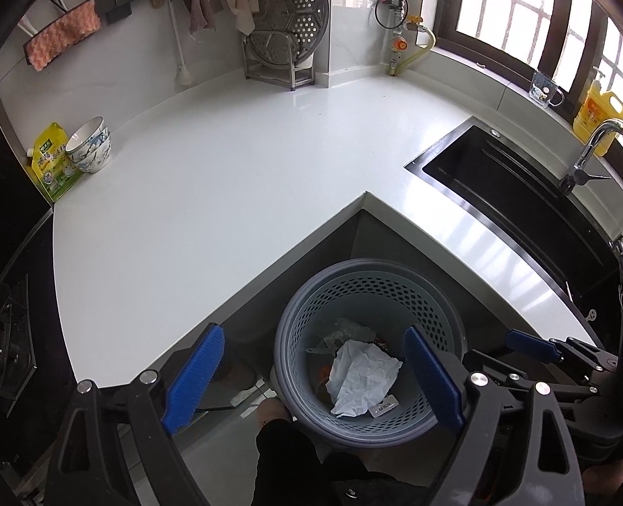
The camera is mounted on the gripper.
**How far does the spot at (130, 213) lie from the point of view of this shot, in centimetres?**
about 32.9 centimetres

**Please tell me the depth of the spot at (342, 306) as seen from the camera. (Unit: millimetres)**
about 449 millimetres

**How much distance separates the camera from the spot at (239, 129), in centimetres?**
about 44.2 centimetres

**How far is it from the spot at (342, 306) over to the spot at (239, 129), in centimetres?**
about 39.5 centimetres

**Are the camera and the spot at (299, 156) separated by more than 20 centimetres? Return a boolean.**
true

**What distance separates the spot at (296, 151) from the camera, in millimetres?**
about 396 millimetres

